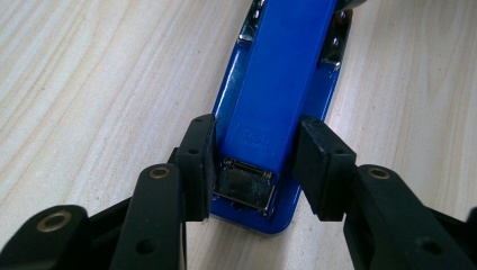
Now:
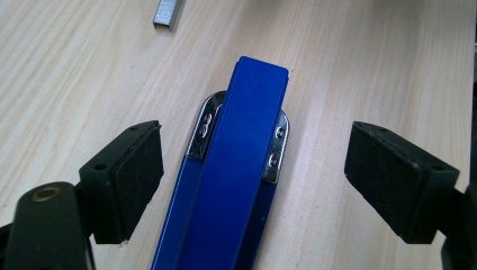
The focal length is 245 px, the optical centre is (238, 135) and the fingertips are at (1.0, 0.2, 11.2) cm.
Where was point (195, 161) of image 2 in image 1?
[245, 49]
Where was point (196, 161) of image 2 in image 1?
[246, 48]
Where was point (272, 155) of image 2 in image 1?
[336, 39]
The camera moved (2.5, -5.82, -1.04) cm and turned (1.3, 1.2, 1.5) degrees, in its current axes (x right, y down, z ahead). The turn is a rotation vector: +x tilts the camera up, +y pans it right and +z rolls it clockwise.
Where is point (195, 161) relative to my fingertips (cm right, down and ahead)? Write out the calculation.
In image 1: (245, 49)
Lens distortion: small
With the camera's turn undone = (245, 49) rotated by (-1.3, -1.2, -1.5) degrees = (238, 55)
Shift in y = 55 - 161 = -106 px
Pixels from centre = 55 - 135 = -80 px
Depth = (focal length * move down - pixels from centre * move ahead) / shift = (245 * (-5.82) - (-80) * (-1.04)) / (-106) = (-1425.9 - 83.2) / (-106) = -1509.1 / (-106) = 14.2 cm
Right of the camera = (x - centre x) * depth / focal length = (195 - 238) * 14.2 / 245 = -2.5 cm
Down from the camera = (y - centre y) * depth / focal length = (161 - 135) * 14.2 / 245 = 1.5 cm
From the fingertips = (right, down, depth) - fingertips = (-2.5, 1.5, 14.2) - (1.0, 0.2, 11.2) = (-3.5, 1.3, 3.0) cm
Between the fingers? no
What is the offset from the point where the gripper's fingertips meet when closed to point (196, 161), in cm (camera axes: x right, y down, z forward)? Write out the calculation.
In image 1: (246, 48)
Lens distortion: small
With the camera's turn undone = (246, 48) rotated by (-1.3, -1.2, -1.5) degrees = (239, 54)
Shift in y = 54 - 161 = -107 px
Pixels from centre = 54 - 135 = -81 px
Depth = (focal length * move down - pixels from centre * move ahead) / shift = (245 * (-5.82) - (-81) * (-1.04)) / (-107) = (-1425.9 - 84.24) / (-107) = -1510.14 / (-107) = 14.1 cm
Right of the camera = (x - centre x) * depth / focal length = (196 - 238) * 14.1 / 245 = -2.4 cm
Down from the camera = (y - centre y) * depth / focal length = (161 - 135) * 14.1 / 245 = 1.5 cm
From the fingertips = (right, down, depth) - fingertips = (-2.4, 1.5, 14.1) - (1.0, 0.2, 11.2) = (-3.4, 1.3, 2.9) cm
Between the fingers? no
